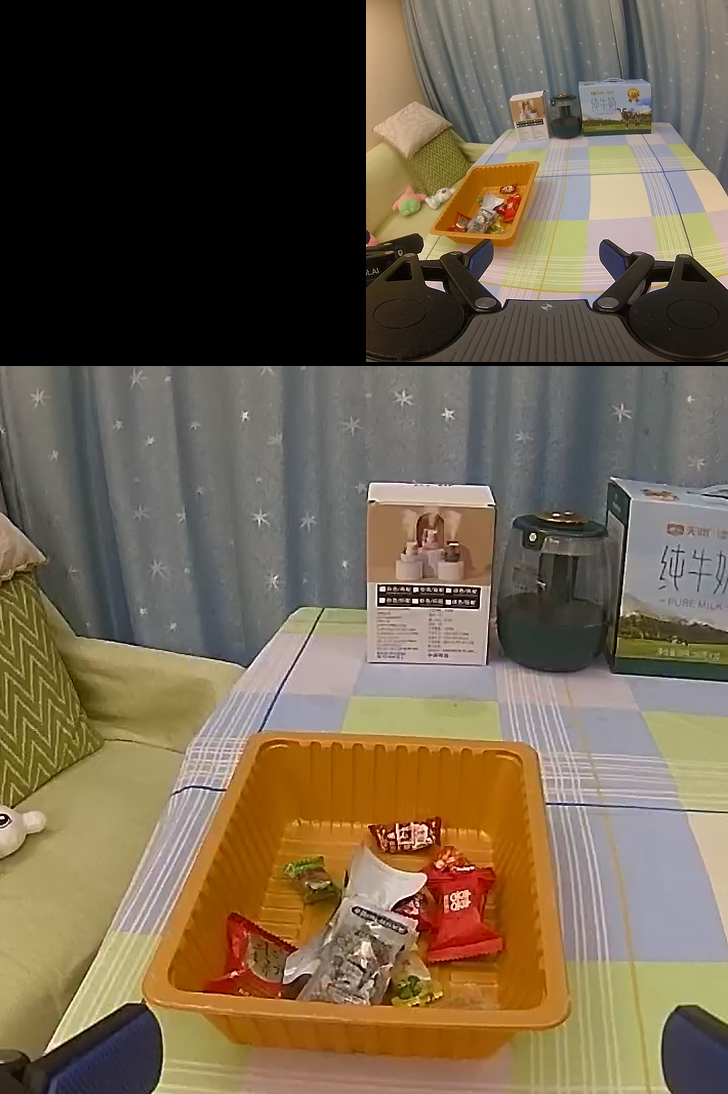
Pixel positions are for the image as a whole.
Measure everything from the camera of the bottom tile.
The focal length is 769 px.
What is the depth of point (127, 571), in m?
1.351
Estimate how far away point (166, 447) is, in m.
1.209
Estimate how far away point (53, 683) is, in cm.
123.9
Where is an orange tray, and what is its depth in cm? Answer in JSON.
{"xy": [269, 792], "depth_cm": 56.5}
